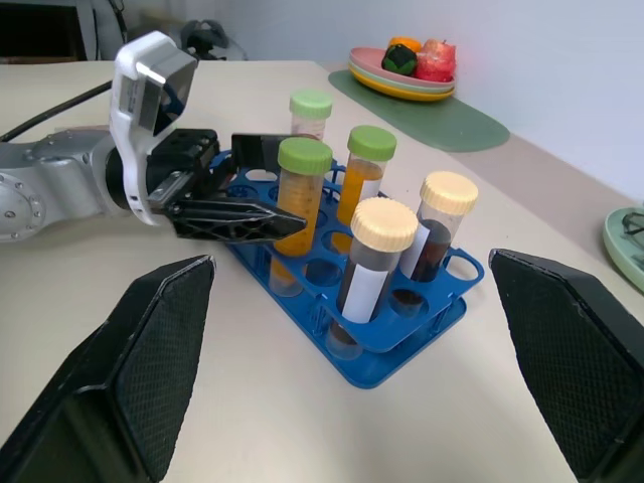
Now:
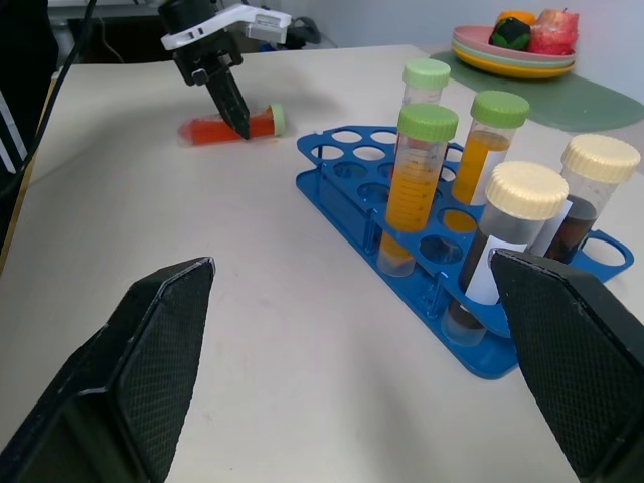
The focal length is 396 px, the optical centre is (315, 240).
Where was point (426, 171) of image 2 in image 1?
[306, 200]
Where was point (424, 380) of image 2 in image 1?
[308, 396]
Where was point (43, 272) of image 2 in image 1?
out of view
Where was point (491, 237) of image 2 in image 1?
[358, 266]
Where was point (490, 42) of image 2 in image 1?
[382, 65]
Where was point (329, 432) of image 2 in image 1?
[216, 456]
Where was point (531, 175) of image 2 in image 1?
[388, 211]
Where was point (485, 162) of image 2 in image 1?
[362, 190]
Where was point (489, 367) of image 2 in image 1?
[368, 378]
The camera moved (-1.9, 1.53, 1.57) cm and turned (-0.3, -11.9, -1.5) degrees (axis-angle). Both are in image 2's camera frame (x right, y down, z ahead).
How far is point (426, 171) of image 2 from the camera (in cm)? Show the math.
Match in image 1: (306, 200)
Lens distortion: small
Without the rotation = (306, 200) rotated by (0.3, 11.9, 1.5) degrees = (390, 198)
Shift in x = 390 − 426 = -36 px
Pixels from centre = 390 − 315 = 75 px
Depth = (focal length × move right − pixels from centre × move ahead) / shift = (396 × (-1.9) − 75 × 1.57) / (-36) = (-752.4 − 117.75) / (-36) = -870.15 / (-36) = 24.2 cm
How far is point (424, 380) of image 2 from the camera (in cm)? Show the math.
Match in image 1: (308, 396)
Lens distortion: small
Without the rotation = (308, 396) rotated by (0.3, 11.9, 1.5) degrees = (387, 397)
Shift in x = 387 − 424 = -37 px
Pixels from centre = 387 − 315 = 72 px
Depth = (focal length × move right − pixels from centre × move ahead) / shift = (396 × (-1.9) − 72 × 1.57) / (-37) = (-752.4 − 113.04) / (-37) = -865.44 / (-37) = 23.4 cm
